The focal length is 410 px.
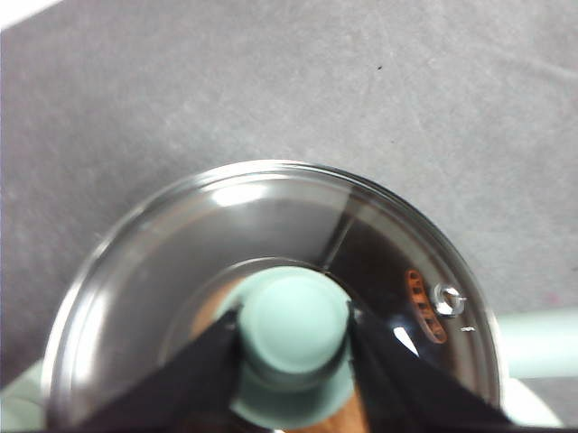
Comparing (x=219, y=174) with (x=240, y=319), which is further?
(x=219, y=174)

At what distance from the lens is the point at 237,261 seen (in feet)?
0.586

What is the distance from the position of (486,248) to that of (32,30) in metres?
0.463

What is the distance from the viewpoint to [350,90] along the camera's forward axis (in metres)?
0.398

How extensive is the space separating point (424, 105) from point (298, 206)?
0.877ft

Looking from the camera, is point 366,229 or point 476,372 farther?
point 366,229

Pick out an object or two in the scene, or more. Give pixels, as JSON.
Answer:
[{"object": "orange-brown potato", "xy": [339, 418]}, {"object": "glass lid", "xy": [172, 262]}]

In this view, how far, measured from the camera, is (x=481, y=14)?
0.464 metres

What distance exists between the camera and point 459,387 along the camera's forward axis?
0.253ft

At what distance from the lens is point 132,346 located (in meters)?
0.152

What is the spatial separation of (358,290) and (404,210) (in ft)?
0.133

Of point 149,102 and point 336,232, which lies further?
point 149,102

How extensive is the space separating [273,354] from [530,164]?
0.360m

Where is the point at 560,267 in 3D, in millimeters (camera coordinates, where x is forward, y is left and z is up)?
(333, -214, -41)

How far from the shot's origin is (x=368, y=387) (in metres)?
0.097

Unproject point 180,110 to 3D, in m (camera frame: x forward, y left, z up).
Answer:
(0.368, 0.104, 0.096)

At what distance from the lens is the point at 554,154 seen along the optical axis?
1.260 feet

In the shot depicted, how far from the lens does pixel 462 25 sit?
1.487 feet
